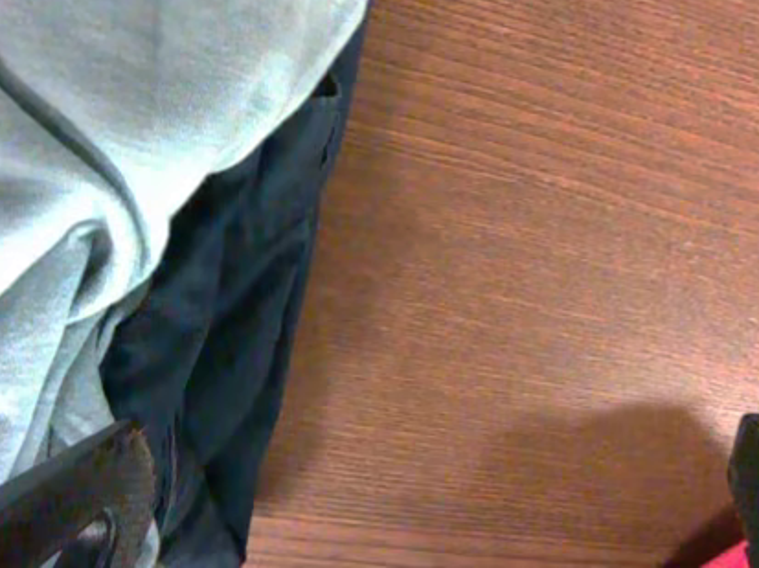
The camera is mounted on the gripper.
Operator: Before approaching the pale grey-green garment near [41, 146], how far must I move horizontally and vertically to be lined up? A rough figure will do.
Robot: Left: 0.08 m and up: 0.04 m.
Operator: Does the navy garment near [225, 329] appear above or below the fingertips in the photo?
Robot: Above.
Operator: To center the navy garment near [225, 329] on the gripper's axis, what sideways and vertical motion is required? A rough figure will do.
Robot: Left: 0.07 m and down: 0.03 m.
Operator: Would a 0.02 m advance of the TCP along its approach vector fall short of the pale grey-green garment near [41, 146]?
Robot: Yes.
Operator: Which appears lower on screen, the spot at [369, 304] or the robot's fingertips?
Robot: The robot's fingertips.
